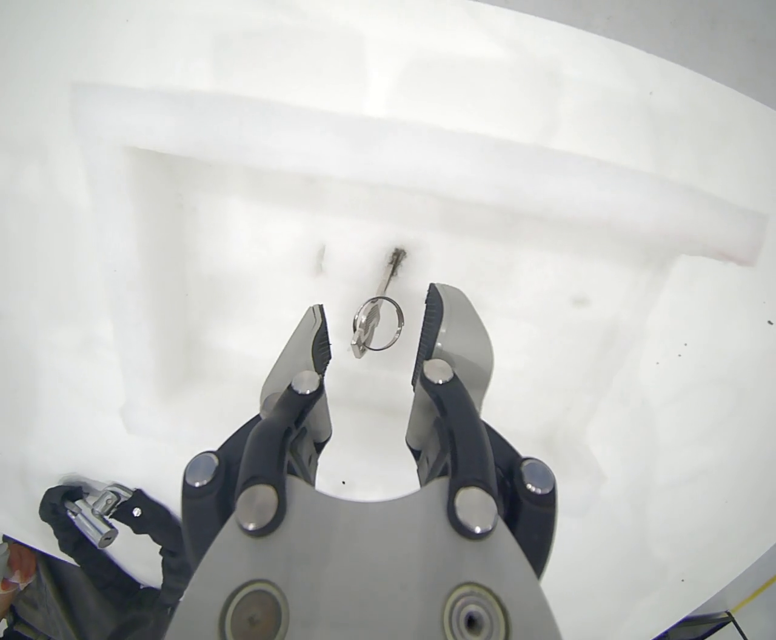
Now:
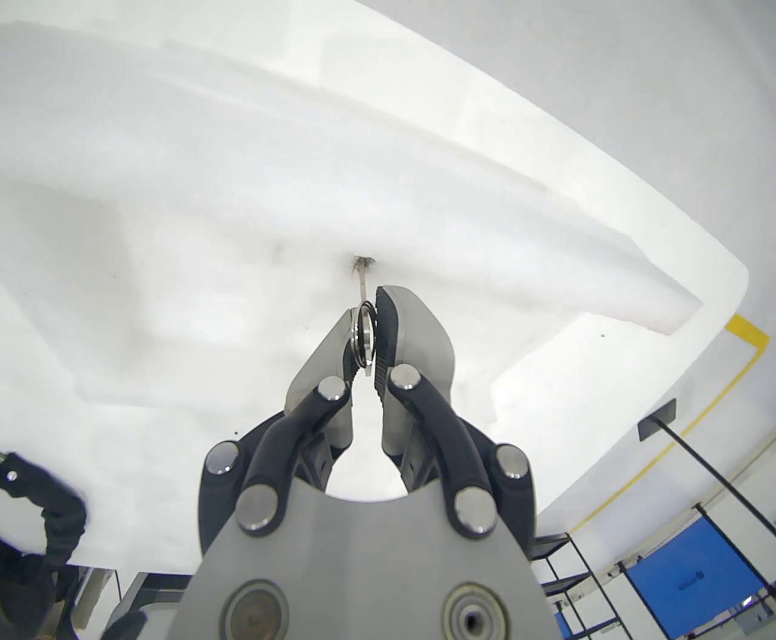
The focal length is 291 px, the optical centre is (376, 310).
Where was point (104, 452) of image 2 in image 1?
hidden
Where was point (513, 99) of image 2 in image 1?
[653, 62]
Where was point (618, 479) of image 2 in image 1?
out of view
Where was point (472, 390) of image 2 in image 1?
[625, 440]
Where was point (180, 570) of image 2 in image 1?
hidden
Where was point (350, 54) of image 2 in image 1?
[451, 54]
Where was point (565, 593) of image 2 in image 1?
out of view
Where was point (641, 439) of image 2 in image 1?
out of view
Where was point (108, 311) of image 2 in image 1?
[226, 354]
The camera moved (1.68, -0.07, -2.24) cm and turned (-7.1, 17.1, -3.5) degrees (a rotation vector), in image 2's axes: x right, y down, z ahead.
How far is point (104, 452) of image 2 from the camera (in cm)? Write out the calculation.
Match in image 1: hidden, so can't triangulate
Estimated depth: about 22.9 cm
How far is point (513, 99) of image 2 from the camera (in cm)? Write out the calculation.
Match in image 1: (653, 62)
Lens distortion: too large to triangulate
Estimated depth: about 14.4 cm
